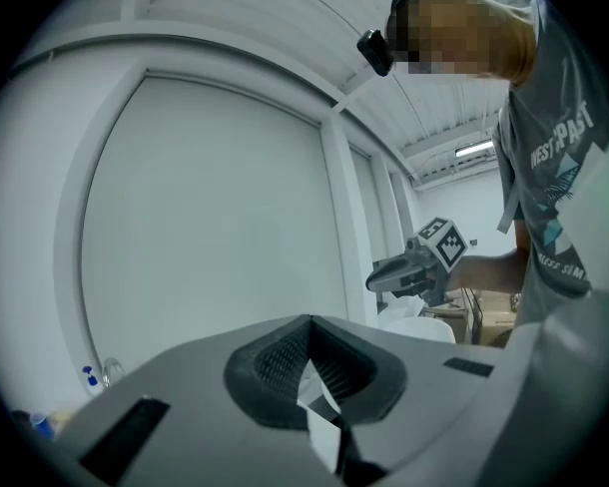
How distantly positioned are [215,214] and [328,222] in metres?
0.803

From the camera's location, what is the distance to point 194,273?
0.566 metres

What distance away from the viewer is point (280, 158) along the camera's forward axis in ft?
3.199

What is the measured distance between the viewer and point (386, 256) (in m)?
1.791

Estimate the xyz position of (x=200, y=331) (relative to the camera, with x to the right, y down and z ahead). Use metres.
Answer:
(-0.456, 0.381, 0.525)

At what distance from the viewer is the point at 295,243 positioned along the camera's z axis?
93.6cm

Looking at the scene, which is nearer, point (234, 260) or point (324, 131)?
point (234, 260)

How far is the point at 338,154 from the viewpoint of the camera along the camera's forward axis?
1179 millimetres

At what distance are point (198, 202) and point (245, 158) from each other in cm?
39.4

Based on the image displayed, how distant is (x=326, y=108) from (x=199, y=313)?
6.186 ft

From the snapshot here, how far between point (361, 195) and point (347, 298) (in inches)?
45.34

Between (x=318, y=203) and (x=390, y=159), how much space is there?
6.551 ft

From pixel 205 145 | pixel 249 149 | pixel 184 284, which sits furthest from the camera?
pixel 249 149

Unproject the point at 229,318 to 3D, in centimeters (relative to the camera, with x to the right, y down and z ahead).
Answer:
(-35.3, 34.9, 61.8)

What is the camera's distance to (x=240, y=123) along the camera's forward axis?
81.1 centimetres

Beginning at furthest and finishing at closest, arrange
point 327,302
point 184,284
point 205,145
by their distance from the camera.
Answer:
point 327,302 → point 205,145 → point 184,284

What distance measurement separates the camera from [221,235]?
0.671 meters

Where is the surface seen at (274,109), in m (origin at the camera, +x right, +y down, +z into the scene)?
(-0.263, -1.125, 1.010)

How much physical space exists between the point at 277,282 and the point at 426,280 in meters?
0.712

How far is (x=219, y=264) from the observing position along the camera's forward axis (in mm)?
642

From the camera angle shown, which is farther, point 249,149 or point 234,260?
point 249,149

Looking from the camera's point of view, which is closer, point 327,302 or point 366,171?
point 327,302

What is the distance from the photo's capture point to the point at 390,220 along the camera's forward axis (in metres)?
1.795
